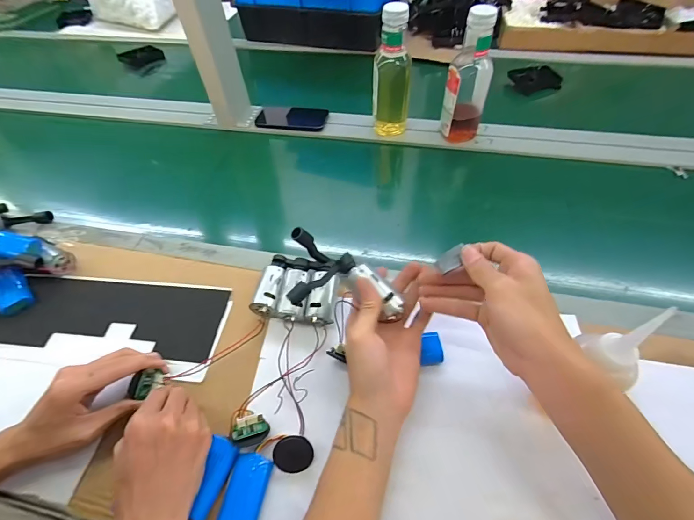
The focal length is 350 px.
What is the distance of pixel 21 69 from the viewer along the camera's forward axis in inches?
55.48

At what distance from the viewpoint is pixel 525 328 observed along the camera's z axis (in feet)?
0.907

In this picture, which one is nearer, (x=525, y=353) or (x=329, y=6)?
(x=525, y=353)

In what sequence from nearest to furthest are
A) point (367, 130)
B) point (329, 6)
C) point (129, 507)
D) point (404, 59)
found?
point (129, 507) < point (404, 59) < point (367, 130) < point (329, 6)

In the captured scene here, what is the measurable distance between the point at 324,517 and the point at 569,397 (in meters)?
0.211

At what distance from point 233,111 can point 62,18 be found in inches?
35.45

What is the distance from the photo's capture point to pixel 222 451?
34.1 centimetres

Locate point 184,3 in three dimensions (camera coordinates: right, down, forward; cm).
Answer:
(-25.8, -41.0, 56.5)

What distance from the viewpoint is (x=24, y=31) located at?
1.090 metres

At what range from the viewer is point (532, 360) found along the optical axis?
278mm

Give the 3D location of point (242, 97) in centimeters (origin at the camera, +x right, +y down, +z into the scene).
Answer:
(-21.4, -33.5, 73.0)

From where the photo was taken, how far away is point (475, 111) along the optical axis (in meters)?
0.638

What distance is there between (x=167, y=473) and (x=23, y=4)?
5.204 feet

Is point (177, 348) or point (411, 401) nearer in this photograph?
point (411, 401)

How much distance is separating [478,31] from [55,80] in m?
1.675

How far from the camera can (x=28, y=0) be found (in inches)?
45.05

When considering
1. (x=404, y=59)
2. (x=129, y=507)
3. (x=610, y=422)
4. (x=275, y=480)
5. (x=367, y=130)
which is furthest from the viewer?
(x=367, y=130)

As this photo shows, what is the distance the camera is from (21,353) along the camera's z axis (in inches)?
17.02

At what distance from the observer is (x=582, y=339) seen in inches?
13.11

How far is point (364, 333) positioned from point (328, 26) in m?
0.864

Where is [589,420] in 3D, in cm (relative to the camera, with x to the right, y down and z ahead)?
(18.0, 11.9, 26.3)

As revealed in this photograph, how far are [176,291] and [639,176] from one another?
0.847m

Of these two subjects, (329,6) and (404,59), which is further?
(329,6)
